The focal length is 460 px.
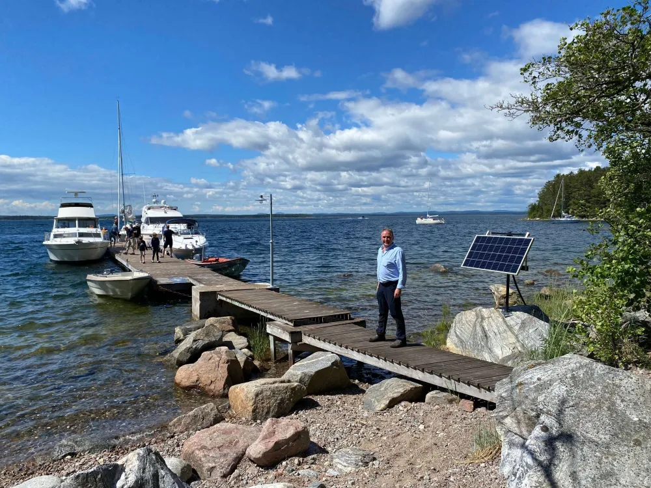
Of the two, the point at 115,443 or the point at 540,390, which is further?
the point at 115,443

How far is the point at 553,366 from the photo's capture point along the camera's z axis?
15.1 ft

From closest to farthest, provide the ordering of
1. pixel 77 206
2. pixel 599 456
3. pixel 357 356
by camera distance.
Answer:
pixel 599 456
pixel 357 356
pixel 77 206

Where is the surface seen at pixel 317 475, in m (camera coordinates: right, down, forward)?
(-0.09, 2.60, 5.15)

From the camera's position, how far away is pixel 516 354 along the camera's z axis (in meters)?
7.81

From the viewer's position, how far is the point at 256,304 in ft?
40.8

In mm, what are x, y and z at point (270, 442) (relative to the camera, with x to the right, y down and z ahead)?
(-655, 2360, 5457)

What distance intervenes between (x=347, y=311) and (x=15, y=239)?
7378cm

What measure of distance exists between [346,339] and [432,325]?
207 inches

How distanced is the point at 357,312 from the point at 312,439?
31.9 feet

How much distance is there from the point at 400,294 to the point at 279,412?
267 cm

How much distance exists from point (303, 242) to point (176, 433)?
159 feet

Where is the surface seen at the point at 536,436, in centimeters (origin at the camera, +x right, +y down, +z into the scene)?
(176, 160, 381)

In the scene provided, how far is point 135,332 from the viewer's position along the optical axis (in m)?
13.5

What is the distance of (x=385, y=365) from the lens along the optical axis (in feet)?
25.5

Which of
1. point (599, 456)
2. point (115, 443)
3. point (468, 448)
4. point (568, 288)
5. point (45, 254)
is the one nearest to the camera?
point (599, 456)

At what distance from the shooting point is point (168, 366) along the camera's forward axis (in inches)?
400

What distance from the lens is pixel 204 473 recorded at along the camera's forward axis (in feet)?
17.9

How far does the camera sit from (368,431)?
627cm

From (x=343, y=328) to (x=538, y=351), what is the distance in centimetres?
393

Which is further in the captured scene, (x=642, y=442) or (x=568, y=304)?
(x=568, y=304)

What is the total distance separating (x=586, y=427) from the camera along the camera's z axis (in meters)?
3.85

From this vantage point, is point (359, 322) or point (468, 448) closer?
point (468, 448)
